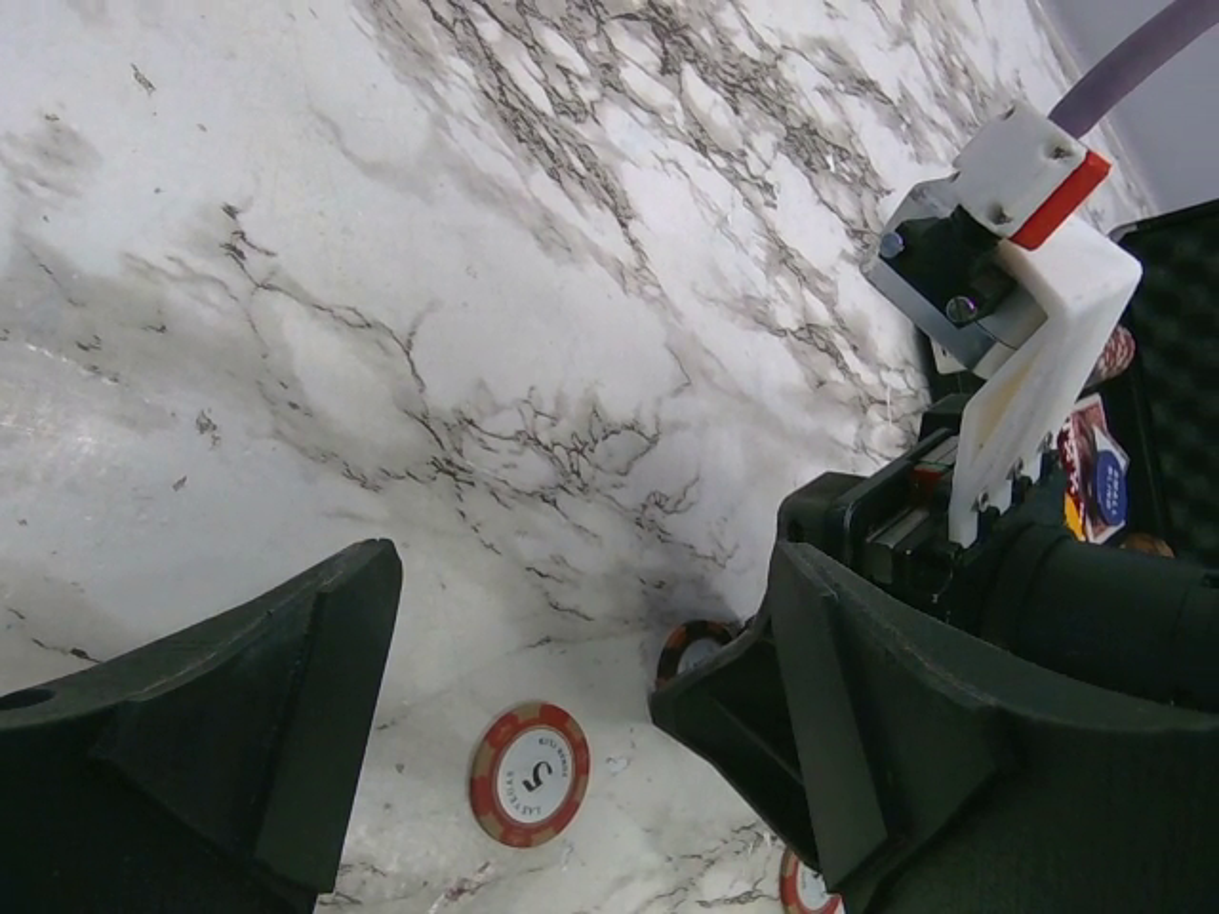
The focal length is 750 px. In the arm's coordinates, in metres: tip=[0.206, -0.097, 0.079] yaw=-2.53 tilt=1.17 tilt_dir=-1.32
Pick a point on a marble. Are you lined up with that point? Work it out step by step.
Marble: pixel (484, 284)
Where the gripper would land if lowered vertically: (422, 569)
Error right in the image ~ 0.016 m
Error up in the image ~ 0.085 m
Image right, in the arm's axes = (cos(yaw), sin(yaw)) = (cos(-2.53), sin(-2.53)) = (-0.819, -0.574)
Image up, in the arm's axes = (-sin(yaw), cos(yaw)) = (0.574, -0.819)
Move = error right * image right + error up * image up = 0.016 * (-0.819, -0.574) + 0.085 * (0.574, -0.819) = (0.036, -0.079) m
New position = tip + move = (0.206, -0.097) + (0.036, -0.079) = (0.242, -0.176) m
Distance to move = sqrt(0.036**2 + (-0.079)**2) = 0.087 m
Lined up (within 0.02 m)? 0.087 >= 0.02, so no
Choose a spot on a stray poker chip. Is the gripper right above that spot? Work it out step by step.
Stray poker chip: pixel (530, 766)
Where the gripper would land if lowered vertically: (422, 569)
Error right in the image ~ 0.036 m
Error up in the image ~ -0.057 m
Image right, in the arm's axes = (cos(yaw), sin(yaw)) = (cos(-2.53), sin(-2.53)) = (-0.819, -0.574)
Image up, in the arm's axes = (-sin(yaw), cos(yaw)) = (0.574, -0.819)
Move = error right * image right + error up * image up = 0.036 * (-0.819, -0.574) + (-0.057) * (0.574, -0.819) = (-0.062, 0.026) m
New position = tip + move = (0.206, -0.097) + (-0.062, 0.026) = (0.144, -0.071) m
Distance to move = sqrt((-0.062)**2 + 0.026**2) = 0.067 m
Lined up (within 0.02 m)? 0.067 >= 0.02, so no
